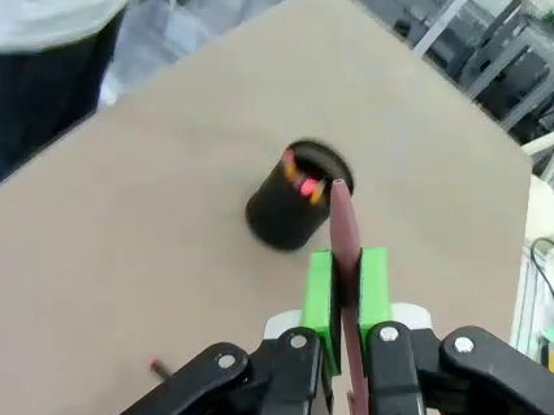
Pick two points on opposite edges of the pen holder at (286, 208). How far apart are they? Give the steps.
Physical span ~ 12.3 cm
Opposite edges: (259, 237), (335, 152)
Apparent span = sqrt((335 - 259)**2 + (237 - 152)**2) = 114 px
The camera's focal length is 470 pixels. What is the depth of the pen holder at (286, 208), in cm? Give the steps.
Depth = focal length * physical span / apparent span = 470 * 12.3 / 114 = 50.7 cm
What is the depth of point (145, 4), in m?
1.816
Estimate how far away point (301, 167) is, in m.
0.505
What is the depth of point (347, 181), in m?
0.507
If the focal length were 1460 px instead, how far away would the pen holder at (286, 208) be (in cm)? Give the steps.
Depth = focal length * physical span / apparent span = 1460 * 12.3 / 114 = 157.5 cm
